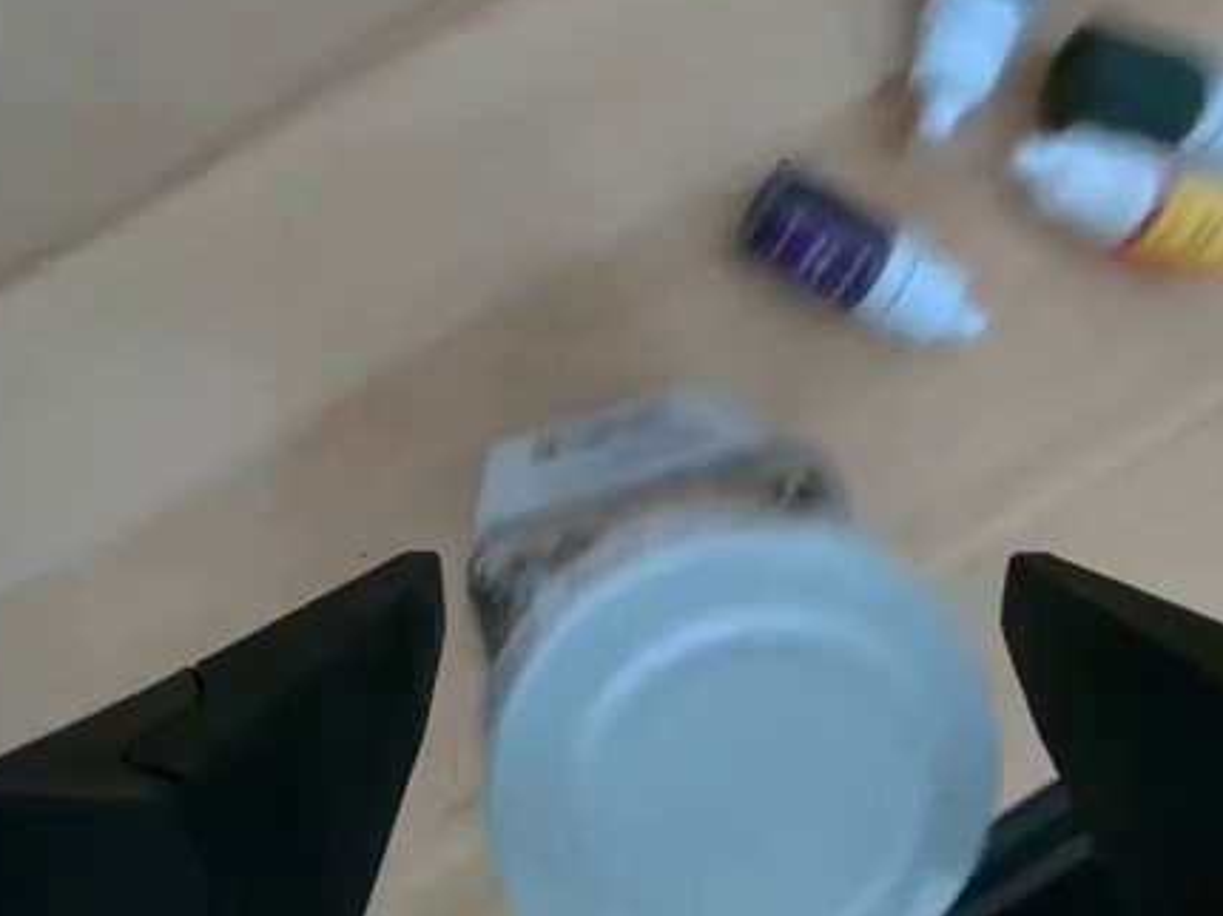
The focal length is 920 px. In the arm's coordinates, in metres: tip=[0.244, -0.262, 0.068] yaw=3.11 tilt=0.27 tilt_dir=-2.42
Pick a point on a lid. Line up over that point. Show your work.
Lid: at (738, 732)
Spot straight below the gripper: (732, 601)
Gap right in the image ≈ -0.008 m
Gap up in the image ≈ -0.002 m
Image right, in the arm's axes = (cos(yaw), sin(yaw)) = (cos(3.11), sin(3.11)) = (-1.000, 0.032)
Image up, in the arm's axes = (-sin(yaw), cos(yaw)) = (-0.032, -1.000)
Move = gap right × image right + gap up × image up = -0.008 × (-1.000, 0.032) + (-0.002) × (-0.032, -1.000) = (0.008, 0.002) m
Goal = tip + move = (0.244, -0.262) + (0.008, 0.002) = (0.252, -0.260) m
Length of the move = √(0.008² + 0.002²) = 0.008 m
Lined up before moving (within 0.02 m)? 0.008 < 0.02, so yes
